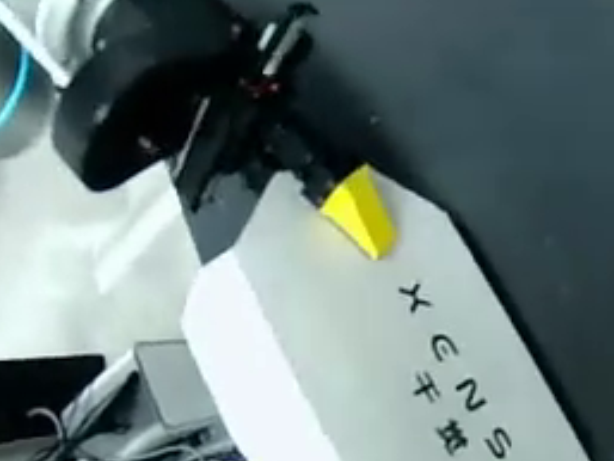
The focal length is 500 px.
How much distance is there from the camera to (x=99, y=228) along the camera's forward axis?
1781 mm

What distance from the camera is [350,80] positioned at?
1.264 ft

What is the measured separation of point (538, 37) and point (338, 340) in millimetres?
263

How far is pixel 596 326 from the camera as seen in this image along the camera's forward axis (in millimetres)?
266

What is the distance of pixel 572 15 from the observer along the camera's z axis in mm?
303

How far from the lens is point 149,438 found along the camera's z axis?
3.470 ft

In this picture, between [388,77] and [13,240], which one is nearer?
[388,77]

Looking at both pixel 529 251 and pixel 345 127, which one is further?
pixel 345 127

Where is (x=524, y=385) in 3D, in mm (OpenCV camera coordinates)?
(115, 83, 241)

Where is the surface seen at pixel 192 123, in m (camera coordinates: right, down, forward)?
(-0.060, -0.054, 0.246)

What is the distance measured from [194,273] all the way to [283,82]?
128.2 cm

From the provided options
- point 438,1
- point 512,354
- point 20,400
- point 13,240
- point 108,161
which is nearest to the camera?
point 108,161

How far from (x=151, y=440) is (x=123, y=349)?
2.009 feet

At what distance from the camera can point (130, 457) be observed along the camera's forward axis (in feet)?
3.638

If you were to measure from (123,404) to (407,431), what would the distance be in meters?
1.097

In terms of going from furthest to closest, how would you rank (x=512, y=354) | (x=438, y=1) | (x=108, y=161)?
(x=438, y=1) > (x=512, y=354) > (x=108, y=161)

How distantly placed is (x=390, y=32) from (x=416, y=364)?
0.272 m

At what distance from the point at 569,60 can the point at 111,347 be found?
66.64 inches

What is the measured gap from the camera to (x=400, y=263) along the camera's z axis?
24.8cm

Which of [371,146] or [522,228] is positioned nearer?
[522,228]

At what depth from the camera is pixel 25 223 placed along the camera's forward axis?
84.89 inches

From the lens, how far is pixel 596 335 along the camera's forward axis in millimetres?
265

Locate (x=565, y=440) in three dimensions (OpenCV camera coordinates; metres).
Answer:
(0.138, 0.116, 0.231)
